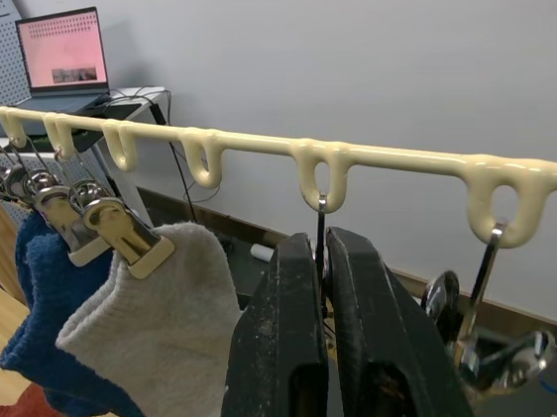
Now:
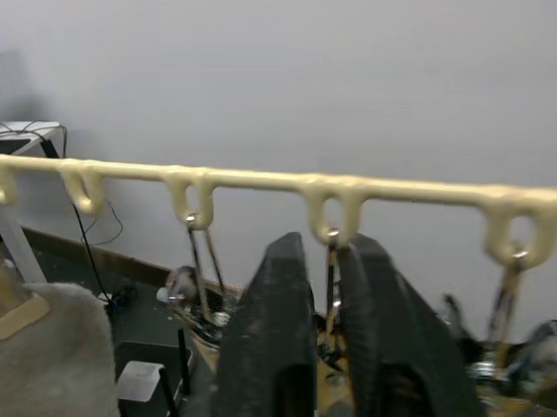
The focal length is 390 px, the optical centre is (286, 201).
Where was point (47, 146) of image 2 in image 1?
[154, 109]
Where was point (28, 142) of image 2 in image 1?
[139, 106]
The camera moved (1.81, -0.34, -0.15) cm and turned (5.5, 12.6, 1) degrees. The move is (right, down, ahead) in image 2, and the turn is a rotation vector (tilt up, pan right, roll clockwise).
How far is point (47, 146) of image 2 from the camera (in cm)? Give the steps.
Match in image 1: (154, 109)
Lens distortion: small
Corrected for the turn = (154, 109) rotated by (-5.5, -12.6, -1) degrees = (51, 144)
Shift in x = 51 - 47 = 4 px, too small to triangulate
Depth by eye ~ 94.4 cm
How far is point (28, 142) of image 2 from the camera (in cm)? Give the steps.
Match in image 1: (139, 106)
Lens distortion: small
Corrected for the turn = (139, 106) rotated by (-5.5, -12.6, -1) degrees = (33, 140)
Shift in x = 33 - 28 = 5 px, too small to triangulate
Depth by eye ~ 90.6 cm
